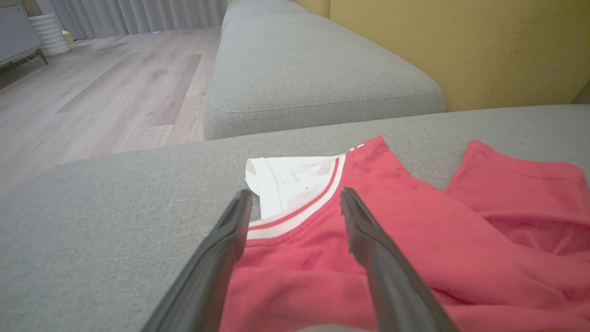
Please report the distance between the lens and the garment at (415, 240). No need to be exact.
It's about 14 cm away.

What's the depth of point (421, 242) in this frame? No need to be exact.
The camera is 14 cm from point (421, 242).

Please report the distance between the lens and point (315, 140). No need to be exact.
It's roughly 29 cm from the lens.

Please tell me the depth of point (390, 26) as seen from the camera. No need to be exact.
Looks like 73 cm.

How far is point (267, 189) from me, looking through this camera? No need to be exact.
Depth: 19 cm.

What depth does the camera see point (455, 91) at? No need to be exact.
Approximately 54 cm.

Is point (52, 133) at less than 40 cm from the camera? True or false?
False.

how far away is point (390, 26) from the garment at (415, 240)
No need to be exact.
About 84 cm apart.

